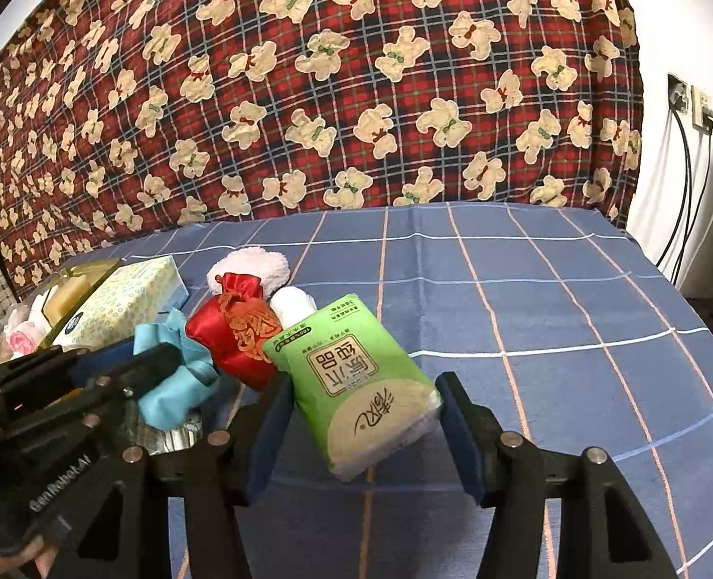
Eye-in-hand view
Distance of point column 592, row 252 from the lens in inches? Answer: 11.3 inches
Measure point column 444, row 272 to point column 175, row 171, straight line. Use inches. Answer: 17.4 inches
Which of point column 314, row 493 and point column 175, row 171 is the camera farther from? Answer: Point column 175, row 171
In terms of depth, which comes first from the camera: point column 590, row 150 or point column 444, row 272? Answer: Point column 444, row 272
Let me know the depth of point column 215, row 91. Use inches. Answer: 13.5 inches
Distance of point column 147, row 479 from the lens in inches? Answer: 2.1 inches
